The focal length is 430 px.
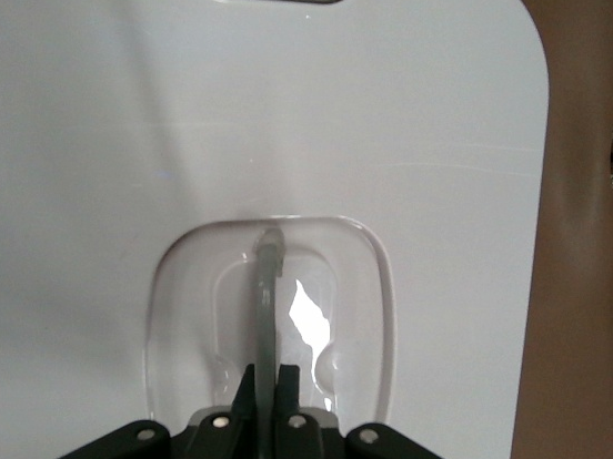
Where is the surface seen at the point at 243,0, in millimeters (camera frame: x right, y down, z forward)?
(-33, -119, 226)

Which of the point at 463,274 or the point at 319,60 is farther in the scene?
the point at 463,274

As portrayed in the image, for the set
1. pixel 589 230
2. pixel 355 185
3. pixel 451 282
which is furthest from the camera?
pixel 589 230

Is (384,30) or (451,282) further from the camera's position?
(451,282)

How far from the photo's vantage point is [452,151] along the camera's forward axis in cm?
29.6

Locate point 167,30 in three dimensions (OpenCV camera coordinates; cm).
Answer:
(-6.9, -9.8, 21.3)

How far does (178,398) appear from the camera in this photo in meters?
0.236

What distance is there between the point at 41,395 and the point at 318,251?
0.171m

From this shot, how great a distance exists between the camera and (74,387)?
0.223 m

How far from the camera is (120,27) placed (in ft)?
0.671

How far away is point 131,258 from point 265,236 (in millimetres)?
74

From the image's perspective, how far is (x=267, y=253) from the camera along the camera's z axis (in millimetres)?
235

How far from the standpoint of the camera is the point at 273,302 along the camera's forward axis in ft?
0.657

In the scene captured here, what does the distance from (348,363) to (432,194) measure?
0.128 metres

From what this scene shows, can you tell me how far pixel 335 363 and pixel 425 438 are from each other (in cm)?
11.8

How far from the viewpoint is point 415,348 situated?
0.312 m

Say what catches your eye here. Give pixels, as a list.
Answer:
- thin clear handle [268, 294]

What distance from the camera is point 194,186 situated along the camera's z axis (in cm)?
23.3
